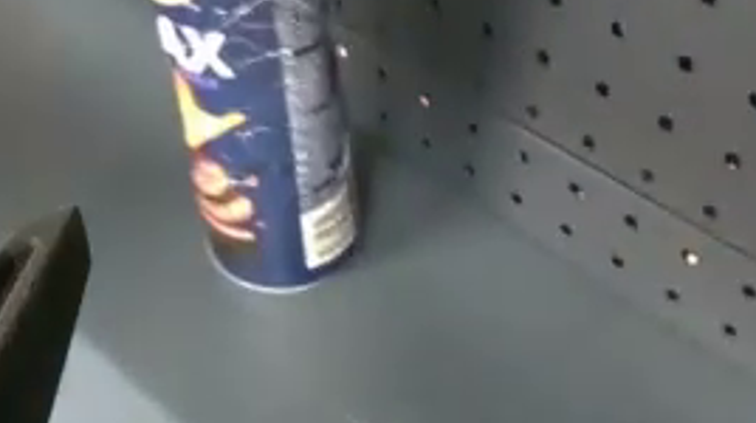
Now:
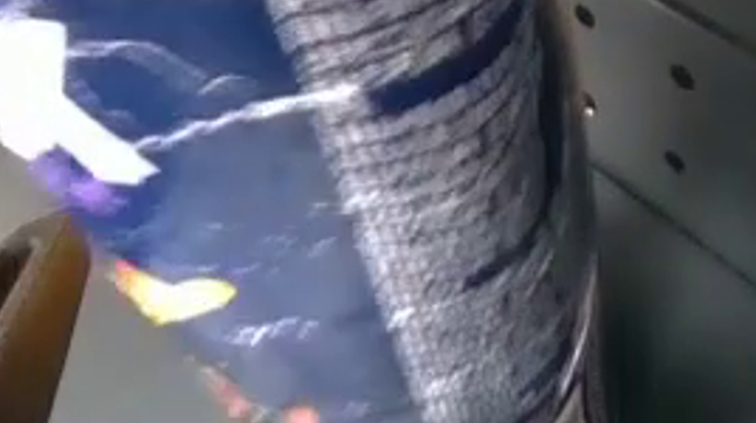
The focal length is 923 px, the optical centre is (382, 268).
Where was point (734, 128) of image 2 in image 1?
[404, 95]
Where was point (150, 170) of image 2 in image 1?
[233, 71]
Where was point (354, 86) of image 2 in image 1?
[288, 48]
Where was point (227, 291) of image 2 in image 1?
[242, 115]
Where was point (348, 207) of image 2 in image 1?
[283, 83]
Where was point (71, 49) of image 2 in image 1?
[225, 38]
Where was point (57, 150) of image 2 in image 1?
[206, 67]
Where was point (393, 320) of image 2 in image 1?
[290, 125]
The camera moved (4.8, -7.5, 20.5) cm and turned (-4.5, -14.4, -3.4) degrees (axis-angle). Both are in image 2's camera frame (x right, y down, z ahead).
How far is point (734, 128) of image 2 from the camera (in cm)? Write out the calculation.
Same point in image 1: (404, 95)
Lens distortion: small
Without the rotation = (404, 95) rotated by (4.5, 14.4, 3.4) degrees = (659, 19)
Shift in y = 19 - 128 = -109 px
Pixels from centre = 19 - 268 = -249 px
Depth = (focal length × move down - pixels from centre × move ahead) / shift = (923 × (-7.5) - (-249) × 20.5) / (-109) = (-6922.5 - (-5104.5)) / (-109) = -1818 / (-109) = 16.7 cm
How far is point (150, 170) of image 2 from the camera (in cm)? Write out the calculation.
Same point in image 1: (233, 71)
Lens distortion: small
Without the rotation = (233, 71) rotated by (4.5, 14.4, 3.4) degrees = (480, -7)
Shift in x = 480 - 150 = 330 px
Pixels from centre = 480 - 382 = 98 px
Depth = (focal length × move right - pixels from centre × move ahead) / shift = (923 × 4.8 - 98 × 20.5) / 330 = (4430.4 - 2009) / 330 = 2421.4 / 330 = 7.3 cm
